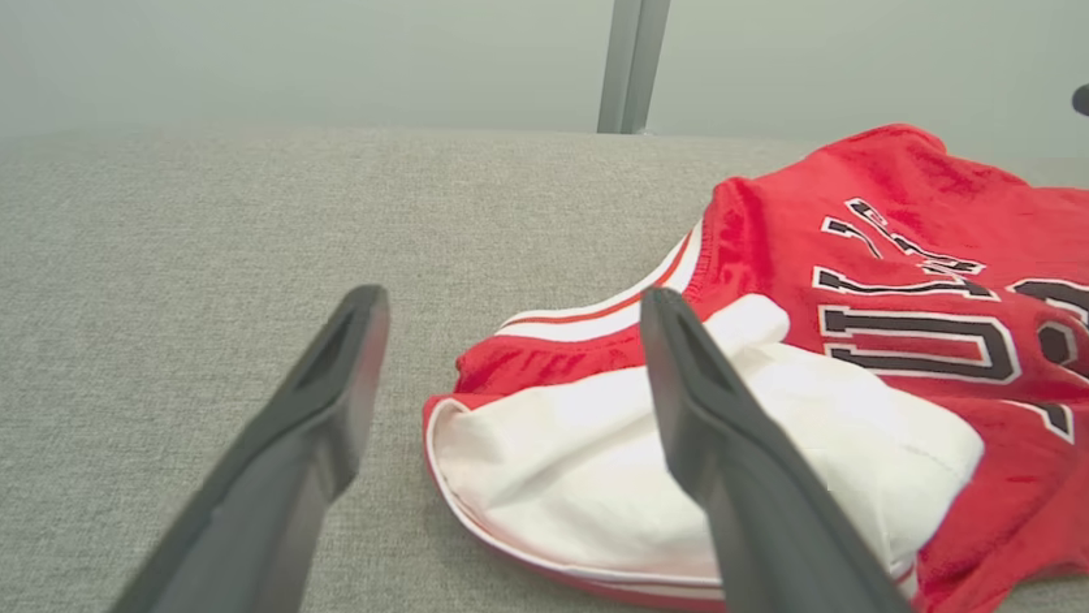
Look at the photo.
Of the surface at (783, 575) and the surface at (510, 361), the surface at (783, 575) is higher.
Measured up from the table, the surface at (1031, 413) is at 4.3 centimeters.
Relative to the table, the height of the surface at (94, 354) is 0.0 centimeters.
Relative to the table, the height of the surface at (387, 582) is 0.0 centimeters.
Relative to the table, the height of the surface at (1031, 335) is 5.5 centimeters.
